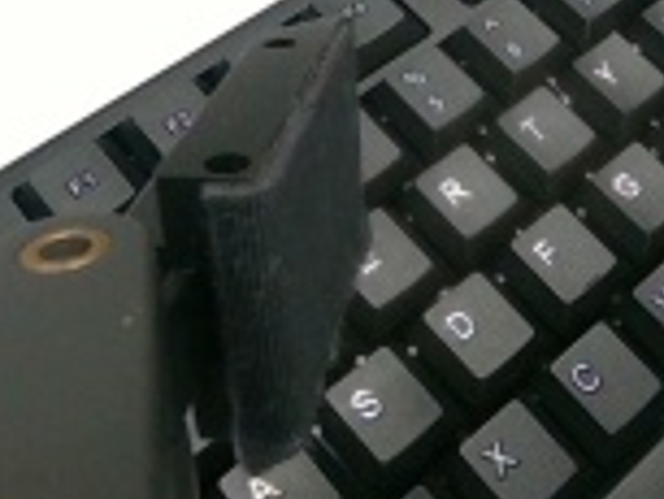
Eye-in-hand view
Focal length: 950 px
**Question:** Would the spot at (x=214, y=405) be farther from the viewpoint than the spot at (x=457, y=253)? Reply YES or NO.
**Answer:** NO.

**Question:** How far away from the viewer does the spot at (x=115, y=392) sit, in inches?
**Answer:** 2.7

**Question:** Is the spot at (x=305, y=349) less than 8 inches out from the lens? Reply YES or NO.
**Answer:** YES.

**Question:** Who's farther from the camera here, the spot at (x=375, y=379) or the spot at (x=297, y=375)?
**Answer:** spot at (x=375, y=379)

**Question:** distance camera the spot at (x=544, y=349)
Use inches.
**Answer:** 5.8

